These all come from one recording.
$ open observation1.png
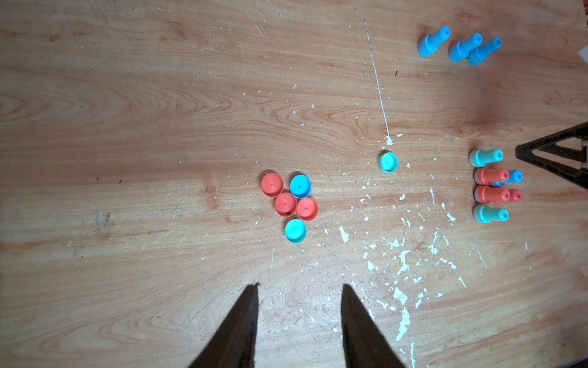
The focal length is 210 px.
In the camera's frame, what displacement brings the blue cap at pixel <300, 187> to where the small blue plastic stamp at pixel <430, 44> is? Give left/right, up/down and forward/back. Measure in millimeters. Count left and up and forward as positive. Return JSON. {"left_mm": -192, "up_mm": 196, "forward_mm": 54}
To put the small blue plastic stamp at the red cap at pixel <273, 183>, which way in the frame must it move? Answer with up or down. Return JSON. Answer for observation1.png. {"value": "down"}
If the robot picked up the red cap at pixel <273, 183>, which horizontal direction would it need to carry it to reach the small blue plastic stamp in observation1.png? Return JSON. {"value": "right"}
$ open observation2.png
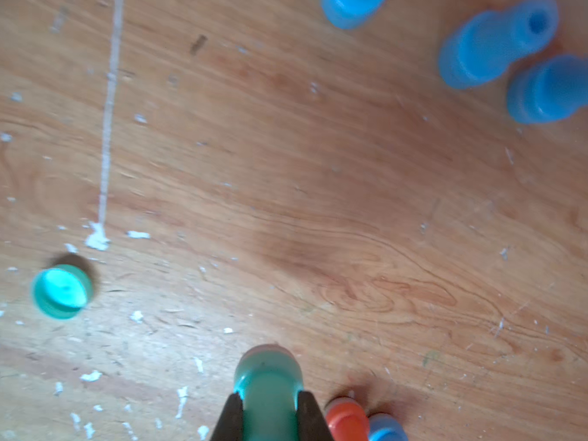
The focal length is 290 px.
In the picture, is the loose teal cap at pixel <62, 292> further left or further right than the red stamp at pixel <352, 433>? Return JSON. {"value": "left"}
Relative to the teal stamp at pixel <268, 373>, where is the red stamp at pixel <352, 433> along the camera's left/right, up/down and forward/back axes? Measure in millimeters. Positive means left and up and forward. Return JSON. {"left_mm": -46, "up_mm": -56, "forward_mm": 62}
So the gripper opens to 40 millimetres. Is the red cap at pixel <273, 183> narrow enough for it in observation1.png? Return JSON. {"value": true}
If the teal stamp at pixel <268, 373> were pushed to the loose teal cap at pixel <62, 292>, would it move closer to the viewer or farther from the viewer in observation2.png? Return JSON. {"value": "farther"}
